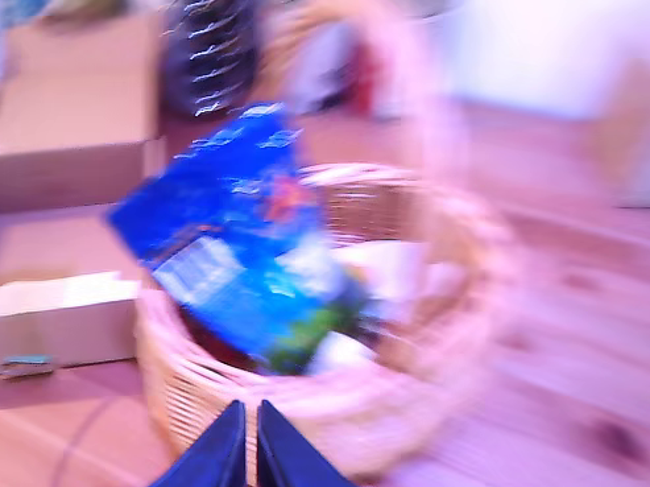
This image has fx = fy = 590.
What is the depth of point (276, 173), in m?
0.321
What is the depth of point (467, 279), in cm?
35.6
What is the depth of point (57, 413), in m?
0.424
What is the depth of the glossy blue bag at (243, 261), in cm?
32.8
